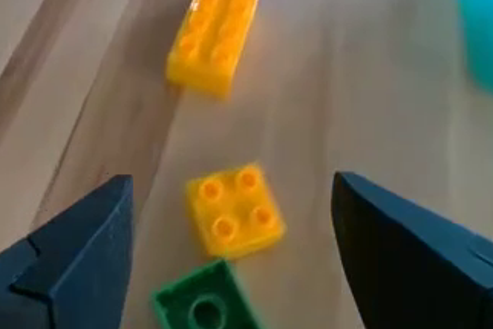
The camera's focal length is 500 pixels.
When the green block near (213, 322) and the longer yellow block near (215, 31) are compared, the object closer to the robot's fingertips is the green block.
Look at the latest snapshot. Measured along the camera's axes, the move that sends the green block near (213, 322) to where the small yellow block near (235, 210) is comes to 10 mm to the right, 36 mm up and 22 mm forward.
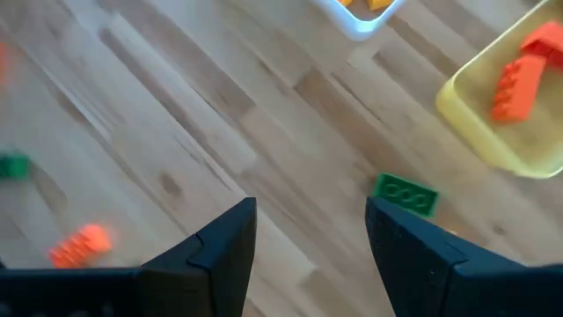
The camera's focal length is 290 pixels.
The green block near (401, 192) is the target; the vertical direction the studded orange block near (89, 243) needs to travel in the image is up.
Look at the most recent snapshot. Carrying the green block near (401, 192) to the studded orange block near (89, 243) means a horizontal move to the left in the frame.
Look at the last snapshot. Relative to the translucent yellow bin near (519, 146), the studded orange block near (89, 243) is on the left in the image.
